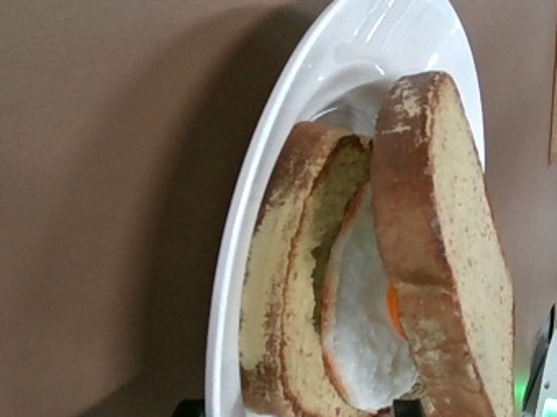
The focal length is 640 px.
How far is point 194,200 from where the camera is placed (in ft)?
0.602

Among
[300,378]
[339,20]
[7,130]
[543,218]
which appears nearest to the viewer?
[7,130]

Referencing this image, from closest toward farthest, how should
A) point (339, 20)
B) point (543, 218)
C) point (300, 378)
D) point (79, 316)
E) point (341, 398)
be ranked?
point (79, 316)
point (339, 20)
point (300, 378)
point (341, 398)
point (543, 218)

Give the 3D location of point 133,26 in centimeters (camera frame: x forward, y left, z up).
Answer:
(15.6, 3.5, 4.4)

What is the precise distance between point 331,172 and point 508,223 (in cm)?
38.9

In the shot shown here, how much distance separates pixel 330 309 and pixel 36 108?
0.369 feet

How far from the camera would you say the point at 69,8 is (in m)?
0.141

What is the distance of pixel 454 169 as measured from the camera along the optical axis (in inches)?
8.25

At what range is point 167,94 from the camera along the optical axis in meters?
0.169

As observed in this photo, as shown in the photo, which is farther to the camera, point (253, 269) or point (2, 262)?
point (253, 269)

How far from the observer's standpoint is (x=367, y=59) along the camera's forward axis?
0.221 metres

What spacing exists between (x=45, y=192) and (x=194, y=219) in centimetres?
5.0

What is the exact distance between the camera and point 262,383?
0.629 feet

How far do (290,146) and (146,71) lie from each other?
0.182 feet

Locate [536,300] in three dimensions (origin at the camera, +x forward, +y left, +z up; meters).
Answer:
(0.735, -0.309, -0.110)

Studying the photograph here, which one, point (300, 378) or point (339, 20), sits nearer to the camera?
point (339, 20)

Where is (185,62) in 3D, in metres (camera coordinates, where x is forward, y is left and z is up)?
(0.173, 0.025, 0.039)

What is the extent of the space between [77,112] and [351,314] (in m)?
0.114

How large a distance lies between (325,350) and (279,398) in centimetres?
2.4

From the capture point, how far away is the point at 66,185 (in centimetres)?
14.7

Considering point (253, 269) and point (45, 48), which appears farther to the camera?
point (253, 269)

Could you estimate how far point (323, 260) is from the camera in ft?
0.675

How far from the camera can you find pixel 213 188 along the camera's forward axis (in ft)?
0.626
